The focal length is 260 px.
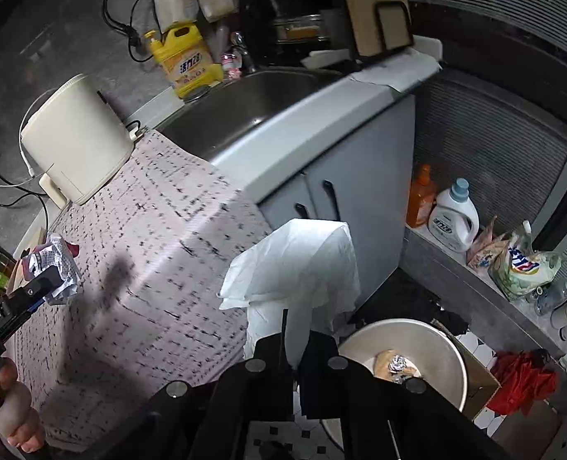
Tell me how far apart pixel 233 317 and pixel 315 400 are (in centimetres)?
35.3

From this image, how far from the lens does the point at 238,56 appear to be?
1.648 ft

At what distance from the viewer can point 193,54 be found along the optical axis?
0.55 meters

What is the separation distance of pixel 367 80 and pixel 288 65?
0.778ft

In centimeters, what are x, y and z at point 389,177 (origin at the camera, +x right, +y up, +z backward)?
(23.9, 12.2, -53.6)

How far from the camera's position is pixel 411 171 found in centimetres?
60.3

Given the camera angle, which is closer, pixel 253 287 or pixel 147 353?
pixel 253 287

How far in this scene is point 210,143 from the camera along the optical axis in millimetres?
640

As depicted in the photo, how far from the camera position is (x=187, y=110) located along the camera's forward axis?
0.57 meters

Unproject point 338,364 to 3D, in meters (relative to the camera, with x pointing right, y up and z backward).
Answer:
(0.018, -0.045, -0.075)

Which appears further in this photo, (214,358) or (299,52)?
(299,52)

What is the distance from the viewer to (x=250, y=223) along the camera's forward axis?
323 mm

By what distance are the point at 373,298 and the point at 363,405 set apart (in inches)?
41.27

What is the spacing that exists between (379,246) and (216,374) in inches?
21.80

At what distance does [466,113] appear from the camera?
0.47 metres

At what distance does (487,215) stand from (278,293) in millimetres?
789

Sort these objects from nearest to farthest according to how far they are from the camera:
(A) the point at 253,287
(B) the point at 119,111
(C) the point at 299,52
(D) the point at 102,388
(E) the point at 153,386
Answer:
(A) the point at 253,287 → (D) the point at 102,388 → (E) the point at 153,386 → (C) the point at 299,52 → (B) the point at 119,111

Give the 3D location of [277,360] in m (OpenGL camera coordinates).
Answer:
(-0.003, -0.046, -0.082)

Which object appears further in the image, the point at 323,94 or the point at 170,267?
the point at 323,94

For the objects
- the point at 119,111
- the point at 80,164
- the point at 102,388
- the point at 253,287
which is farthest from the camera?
the point at 119,111

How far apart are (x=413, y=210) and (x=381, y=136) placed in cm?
38.9

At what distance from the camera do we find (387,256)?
82.2 centimetres

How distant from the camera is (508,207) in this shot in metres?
0.51
